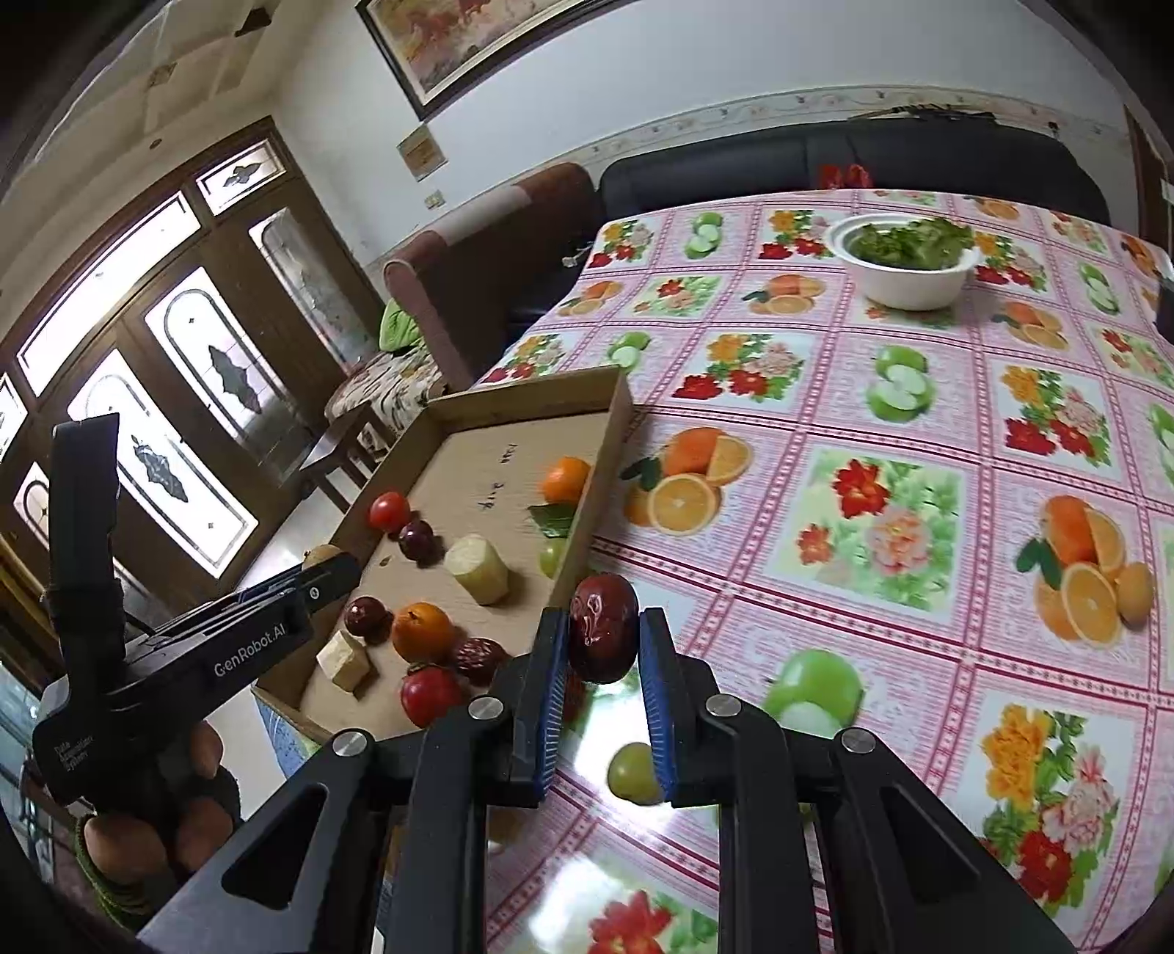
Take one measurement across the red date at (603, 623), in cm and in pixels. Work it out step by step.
Actual span ≈ 3.1 cm
Edges: (602, 684), (605, 573)
Span in pixels = sqrt((605 - 602)^2 + (684 - 573)^2) = 111 px
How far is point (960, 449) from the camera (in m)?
0.202
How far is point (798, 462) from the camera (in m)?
0.249
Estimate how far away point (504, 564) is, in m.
0.259
